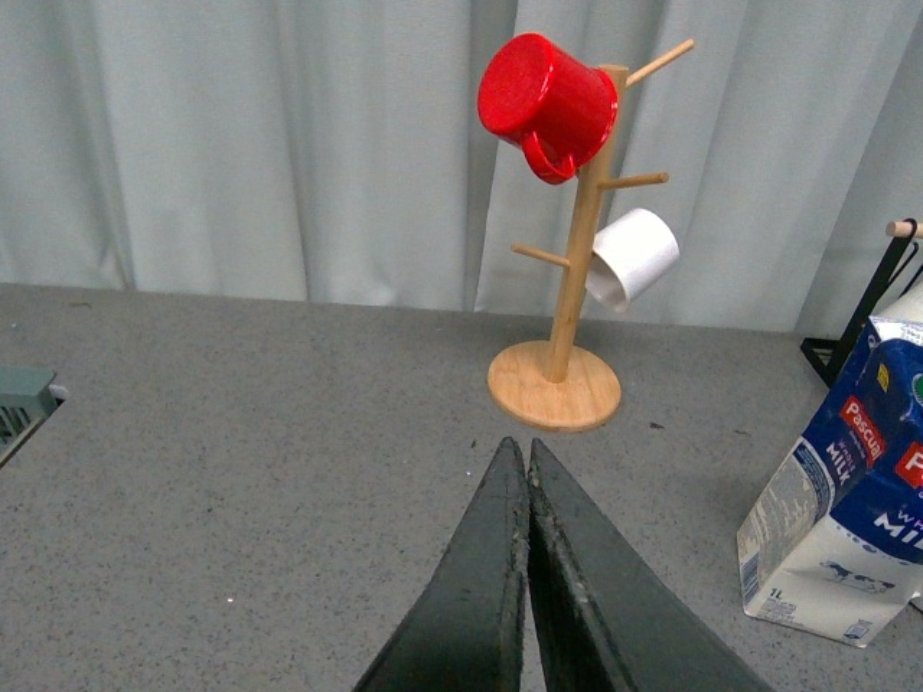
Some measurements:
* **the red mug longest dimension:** 93 mm
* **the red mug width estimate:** 65 mm
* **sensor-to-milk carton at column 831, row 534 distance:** 313 mm
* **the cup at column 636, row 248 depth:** 482 mm
